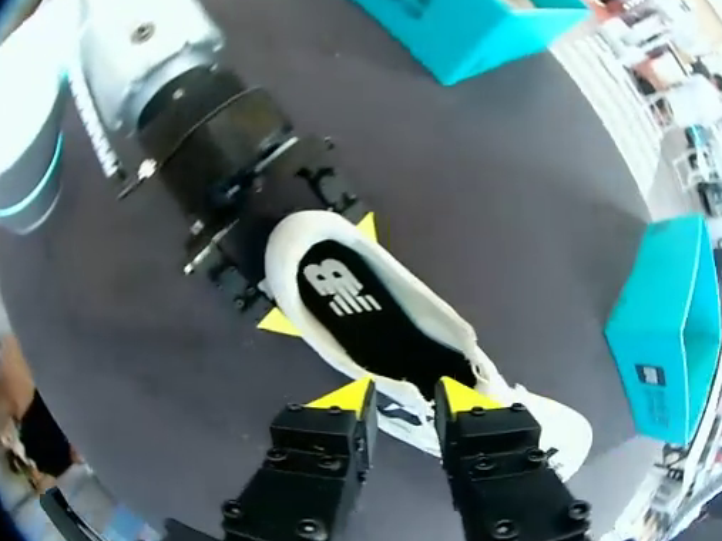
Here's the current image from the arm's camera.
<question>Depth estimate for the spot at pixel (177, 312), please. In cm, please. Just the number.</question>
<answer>23.3</answer>
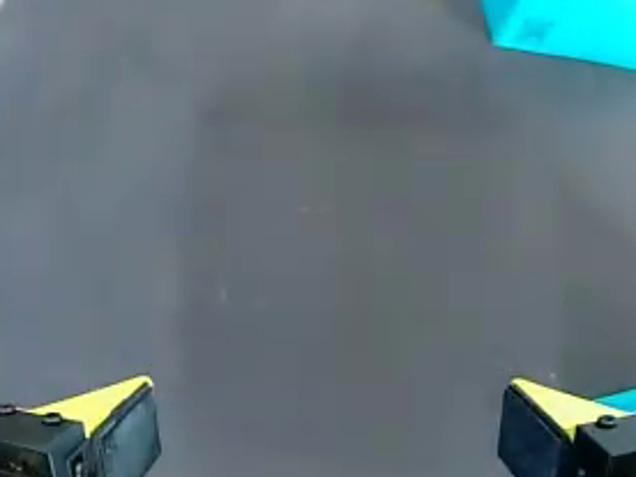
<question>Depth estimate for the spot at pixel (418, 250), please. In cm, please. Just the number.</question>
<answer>43.0</answer>
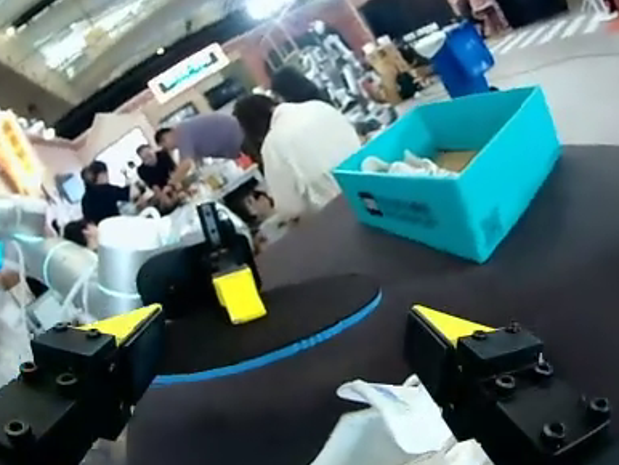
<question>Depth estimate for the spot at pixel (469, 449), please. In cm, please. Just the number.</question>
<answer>19.6</answer>
